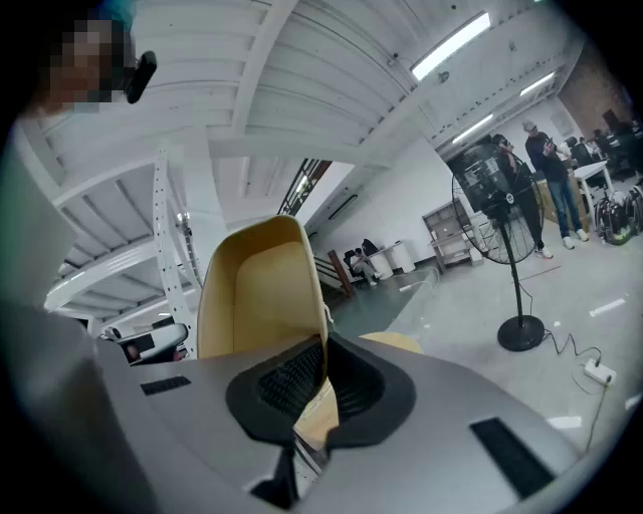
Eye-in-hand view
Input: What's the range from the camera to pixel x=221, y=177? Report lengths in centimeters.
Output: 529.3 cm
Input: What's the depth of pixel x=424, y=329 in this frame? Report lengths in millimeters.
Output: 1696 mm
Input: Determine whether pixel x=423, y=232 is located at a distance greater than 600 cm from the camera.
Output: no
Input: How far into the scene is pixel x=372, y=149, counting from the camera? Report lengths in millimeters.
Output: 2503 mm
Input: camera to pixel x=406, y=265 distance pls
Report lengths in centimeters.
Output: 361.3 cm
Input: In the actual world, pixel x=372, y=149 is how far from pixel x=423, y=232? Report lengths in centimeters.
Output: 234.9 cm
